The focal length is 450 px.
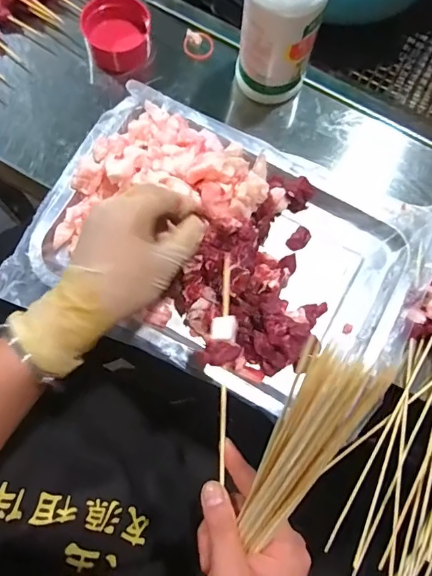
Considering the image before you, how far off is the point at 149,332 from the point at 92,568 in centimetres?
22.4

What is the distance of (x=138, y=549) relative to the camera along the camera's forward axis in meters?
0.44

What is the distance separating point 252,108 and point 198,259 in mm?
185

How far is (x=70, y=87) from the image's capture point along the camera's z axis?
440mm

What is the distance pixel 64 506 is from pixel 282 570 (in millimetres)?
234

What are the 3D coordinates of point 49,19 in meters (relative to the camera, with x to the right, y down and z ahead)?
(-0.170, -0.273, 0.456)

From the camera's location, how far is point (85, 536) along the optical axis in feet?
1.31

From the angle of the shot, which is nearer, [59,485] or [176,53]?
[59,485]

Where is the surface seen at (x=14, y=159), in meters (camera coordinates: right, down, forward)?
(-0.190, -0.120, 0.417)

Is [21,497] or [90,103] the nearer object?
[21,497]

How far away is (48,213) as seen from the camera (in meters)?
0.39

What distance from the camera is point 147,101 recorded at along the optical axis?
16.45 inches

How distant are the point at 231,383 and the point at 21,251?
8.35 inches

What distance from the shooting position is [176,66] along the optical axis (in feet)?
1.50

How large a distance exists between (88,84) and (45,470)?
1.229 feet

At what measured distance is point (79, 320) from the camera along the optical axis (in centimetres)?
28.3

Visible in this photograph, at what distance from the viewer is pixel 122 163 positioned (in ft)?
1.24

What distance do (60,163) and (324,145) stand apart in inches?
10.03

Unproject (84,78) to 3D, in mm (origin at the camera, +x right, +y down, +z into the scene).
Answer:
(-131, -207, 443)

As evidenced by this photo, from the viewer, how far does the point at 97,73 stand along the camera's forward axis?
17.58 inches

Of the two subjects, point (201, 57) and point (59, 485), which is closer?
point (59, 485)
